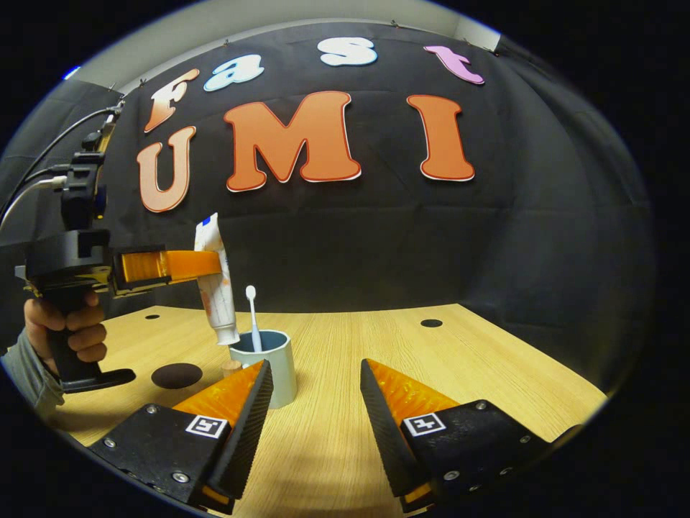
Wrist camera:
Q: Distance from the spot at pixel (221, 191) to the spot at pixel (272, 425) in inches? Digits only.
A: 23.3
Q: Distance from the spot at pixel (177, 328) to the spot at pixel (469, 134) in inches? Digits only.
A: 37.5
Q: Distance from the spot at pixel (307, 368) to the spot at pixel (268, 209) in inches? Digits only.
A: 16.7
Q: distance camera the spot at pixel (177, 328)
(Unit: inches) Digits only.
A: 17.1
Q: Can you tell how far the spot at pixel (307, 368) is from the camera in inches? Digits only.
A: 12.0
